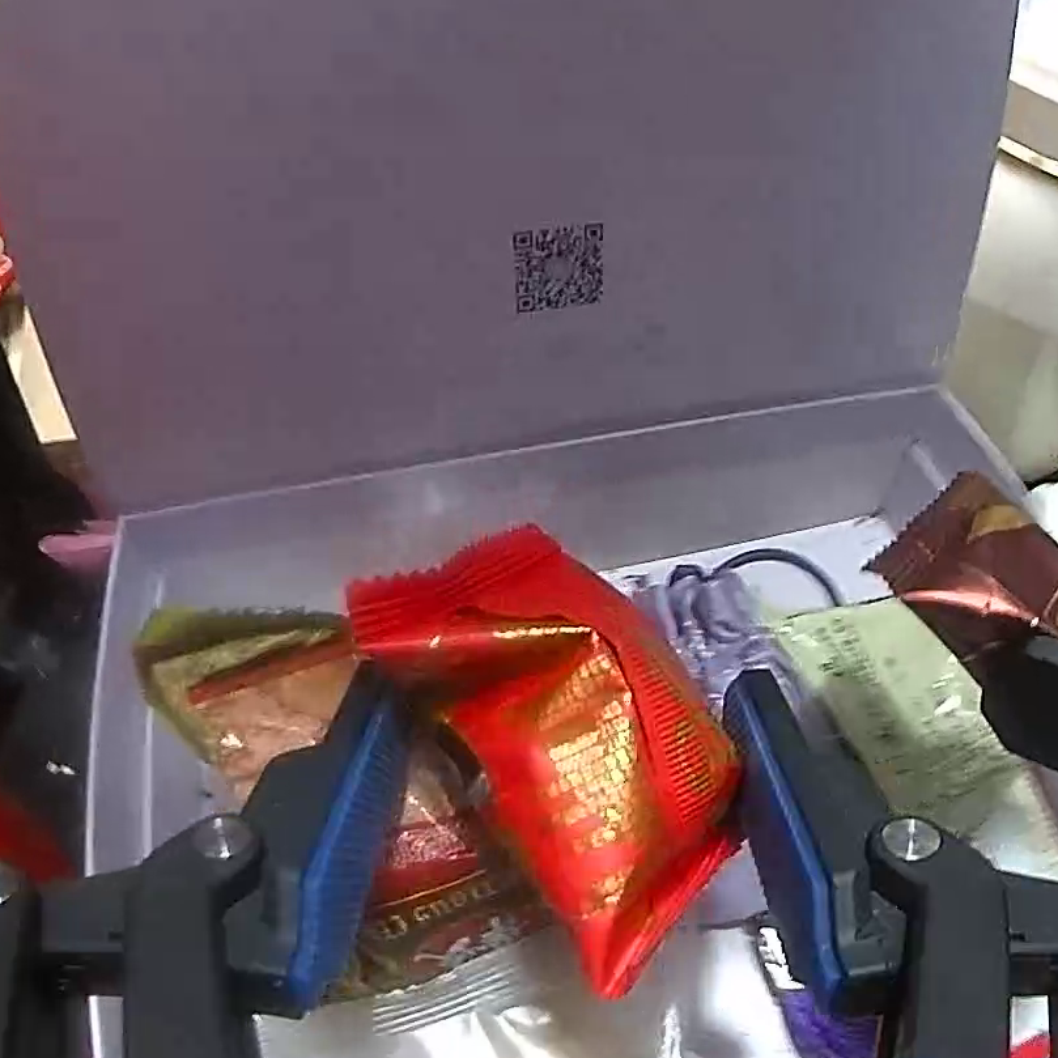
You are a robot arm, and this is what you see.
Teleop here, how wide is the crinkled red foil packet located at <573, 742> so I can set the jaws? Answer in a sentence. It measures about 1.2 inches.
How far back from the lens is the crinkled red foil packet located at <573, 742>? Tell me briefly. 3.7 inches.
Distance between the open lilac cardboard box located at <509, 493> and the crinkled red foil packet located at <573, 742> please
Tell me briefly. Somewhere around 4.1 inches.
